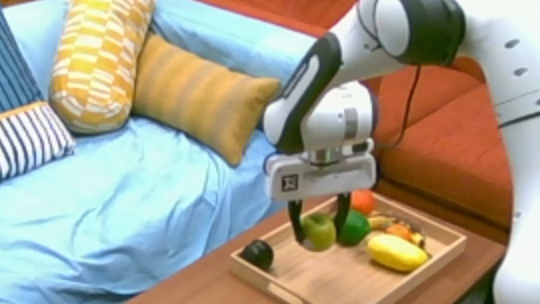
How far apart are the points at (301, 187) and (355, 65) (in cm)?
36.3
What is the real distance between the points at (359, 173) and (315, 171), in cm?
8.3
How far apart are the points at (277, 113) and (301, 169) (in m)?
0.187
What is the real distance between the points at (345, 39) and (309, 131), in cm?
17.8
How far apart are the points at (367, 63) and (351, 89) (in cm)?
18.6
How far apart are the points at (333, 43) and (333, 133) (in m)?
0.187
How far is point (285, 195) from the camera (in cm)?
140.3
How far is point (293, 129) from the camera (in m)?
1.199
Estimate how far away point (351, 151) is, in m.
1.370
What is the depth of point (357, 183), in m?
1.424
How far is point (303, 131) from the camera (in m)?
1.204
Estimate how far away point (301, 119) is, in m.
1.176
